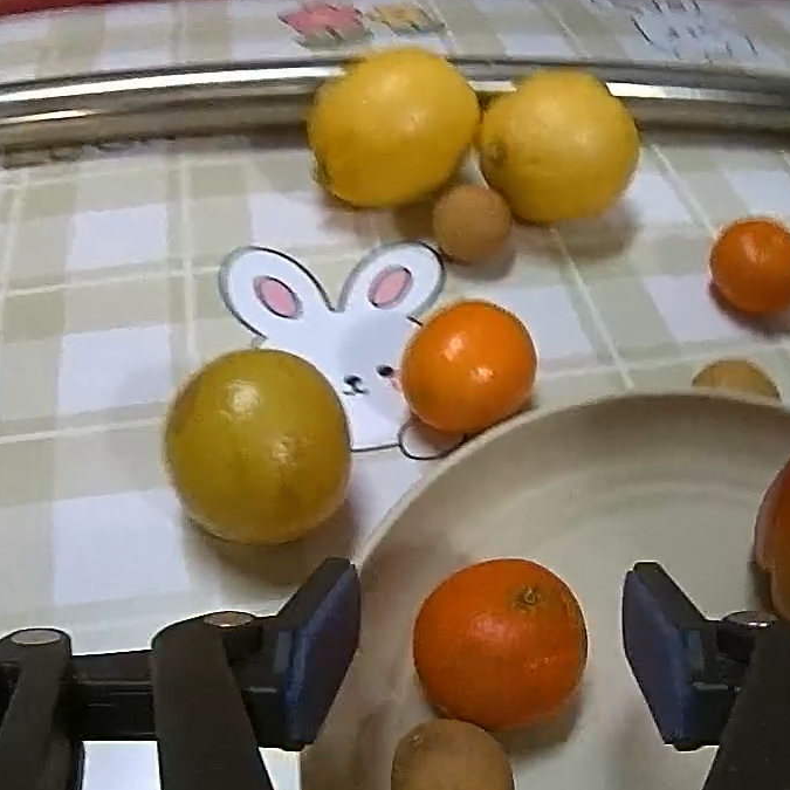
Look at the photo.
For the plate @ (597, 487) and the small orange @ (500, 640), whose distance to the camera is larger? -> The plate.
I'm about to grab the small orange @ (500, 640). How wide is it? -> Roughly 3.7 cm.
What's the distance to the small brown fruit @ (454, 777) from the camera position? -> Roughly 15.9 cm.
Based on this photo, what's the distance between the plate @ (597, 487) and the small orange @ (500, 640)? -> Roughly 6.9 cm.
